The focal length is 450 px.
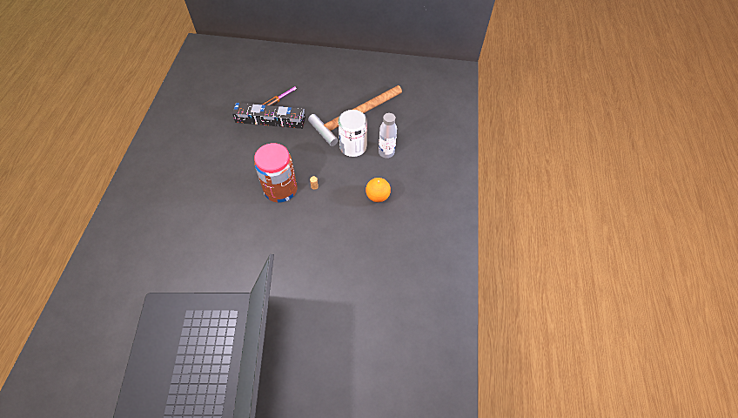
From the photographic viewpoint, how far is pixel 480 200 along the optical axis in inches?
79.74

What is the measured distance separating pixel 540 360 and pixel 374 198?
40.21 inches

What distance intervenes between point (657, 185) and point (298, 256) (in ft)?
6.051

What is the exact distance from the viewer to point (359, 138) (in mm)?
1152

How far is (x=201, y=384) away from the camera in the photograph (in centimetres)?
89.2

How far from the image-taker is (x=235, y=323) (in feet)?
3.137

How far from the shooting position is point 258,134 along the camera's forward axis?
4.093 ft

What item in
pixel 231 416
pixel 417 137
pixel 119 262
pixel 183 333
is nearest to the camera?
pixel 231 416

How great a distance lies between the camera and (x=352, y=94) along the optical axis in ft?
4.380

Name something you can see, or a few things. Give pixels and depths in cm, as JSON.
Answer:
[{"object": "jar", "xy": [276, 172], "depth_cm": 102.9}, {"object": "box", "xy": [269, 115], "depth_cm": 123.4}, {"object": "bottle", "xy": [387, 136], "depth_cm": 113.6}, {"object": "laptop", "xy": [197, 354], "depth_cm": 92.2}]

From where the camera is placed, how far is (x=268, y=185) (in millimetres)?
1067

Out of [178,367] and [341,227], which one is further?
[341,227]

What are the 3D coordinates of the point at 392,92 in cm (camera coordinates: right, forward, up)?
(7.0, 130.9, 34.0)

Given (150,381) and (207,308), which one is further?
(207,308)

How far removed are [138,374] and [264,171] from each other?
0.490 meters

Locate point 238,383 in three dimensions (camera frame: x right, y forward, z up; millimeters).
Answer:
(-259, 884, -345)

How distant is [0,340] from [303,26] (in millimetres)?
1598

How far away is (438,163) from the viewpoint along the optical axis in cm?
120.6
